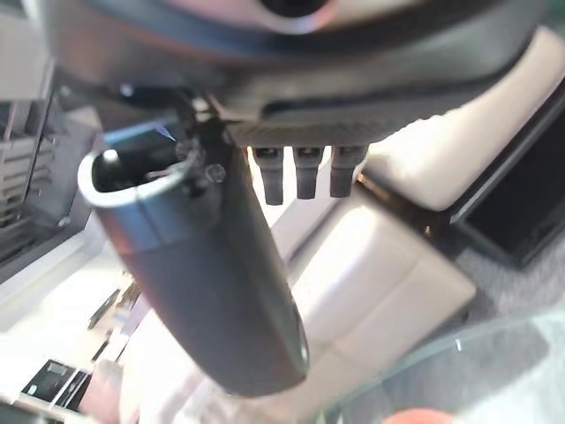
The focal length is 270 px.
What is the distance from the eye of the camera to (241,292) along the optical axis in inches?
2.70

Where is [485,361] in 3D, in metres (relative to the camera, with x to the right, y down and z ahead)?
(0.130, 0.091, 0.166)

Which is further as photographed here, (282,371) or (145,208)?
(282,371)

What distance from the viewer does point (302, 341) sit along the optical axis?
106mm

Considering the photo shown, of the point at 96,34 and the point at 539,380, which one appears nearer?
the point at 96,34

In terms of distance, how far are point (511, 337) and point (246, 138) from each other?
191mm

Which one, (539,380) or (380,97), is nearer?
(380,97)

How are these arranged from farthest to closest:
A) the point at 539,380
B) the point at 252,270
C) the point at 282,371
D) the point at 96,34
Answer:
the point at 539,380
the point at 282,371
the point at 252,270
the point at 96,34

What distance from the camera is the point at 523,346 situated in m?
0.150

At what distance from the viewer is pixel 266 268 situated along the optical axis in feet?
0.241

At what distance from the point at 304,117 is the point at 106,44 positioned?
36 mm

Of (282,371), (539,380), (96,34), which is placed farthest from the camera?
(539,380)

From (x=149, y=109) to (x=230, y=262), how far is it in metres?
0.037

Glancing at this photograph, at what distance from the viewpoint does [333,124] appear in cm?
6.2

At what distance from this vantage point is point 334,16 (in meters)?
0.039

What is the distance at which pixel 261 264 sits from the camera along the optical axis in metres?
0.072

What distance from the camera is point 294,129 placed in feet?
0.221

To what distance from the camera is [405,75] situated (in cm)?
4.7

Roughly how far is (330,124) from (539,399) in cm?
24.8

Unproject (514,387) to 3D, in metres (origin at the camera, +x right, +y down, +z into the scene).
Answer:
(0.172, 0.125, 0.190)

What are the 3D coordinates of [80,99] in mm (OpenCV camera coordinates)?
(-40, -24, 53)

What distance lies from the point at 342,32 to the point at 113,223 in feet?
0.180
